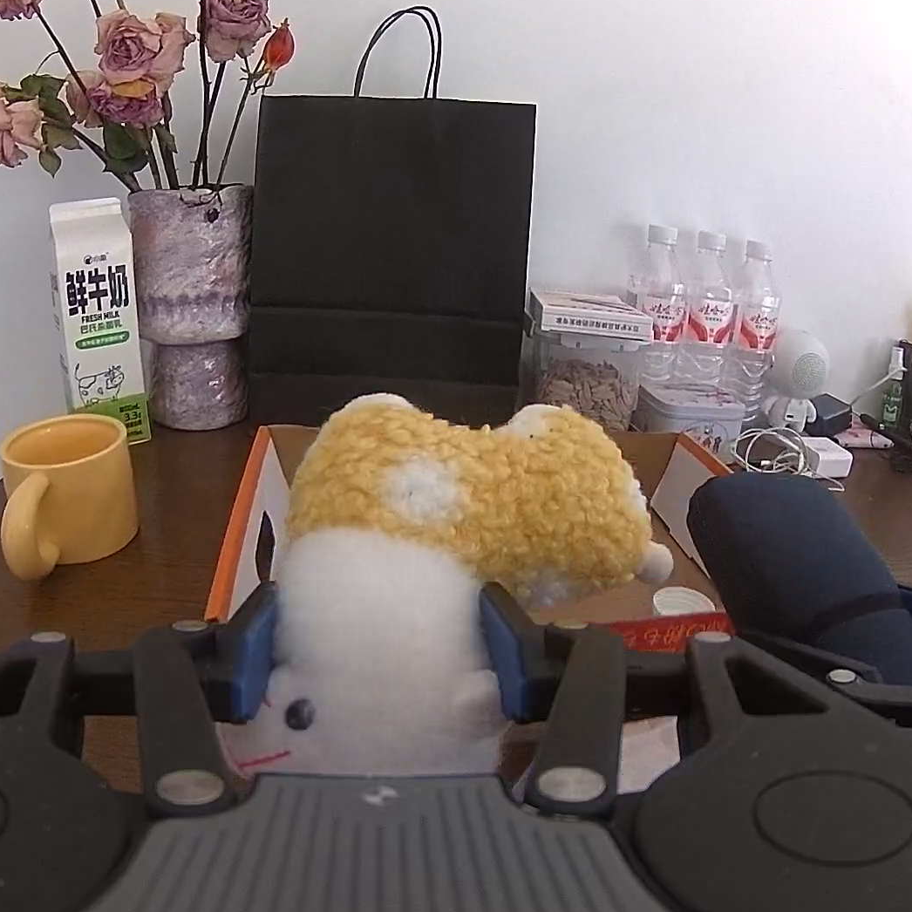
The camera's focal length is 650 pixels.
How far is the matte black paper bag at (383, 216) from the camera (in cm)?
58.4
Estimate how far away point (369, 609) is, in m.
0.132
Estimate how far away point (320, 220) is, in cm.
56.4
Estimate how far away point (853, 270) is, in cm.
64.8
